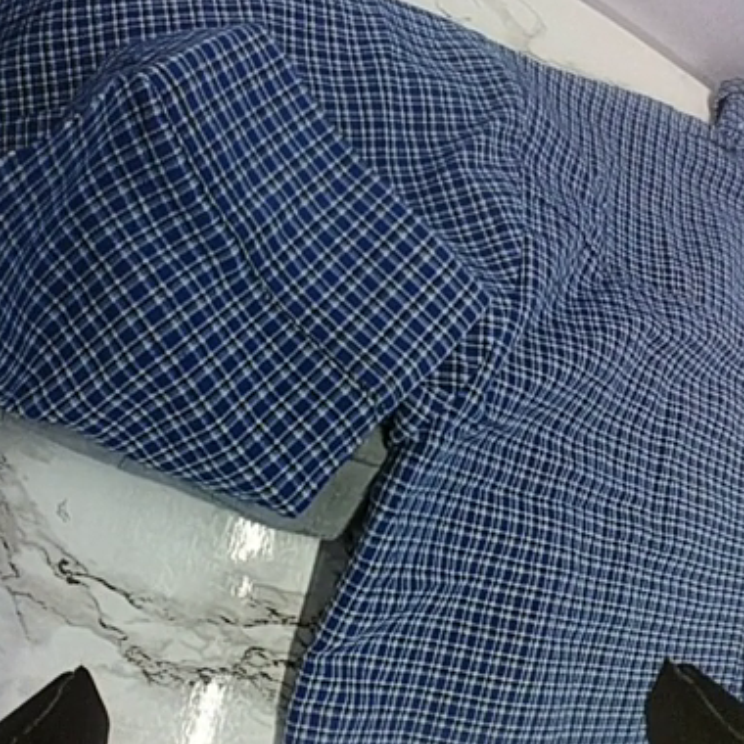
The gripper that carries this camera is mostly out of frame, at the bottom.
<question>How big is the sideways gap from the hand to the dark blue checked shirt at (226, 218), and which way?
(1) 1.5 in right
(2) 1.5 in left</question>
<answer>(2) 1.5 in left</answer>
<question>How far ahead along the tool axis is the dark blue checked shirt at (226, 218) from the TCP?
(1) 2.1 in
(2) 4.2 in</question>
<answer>(2) 4.2 in</answer>
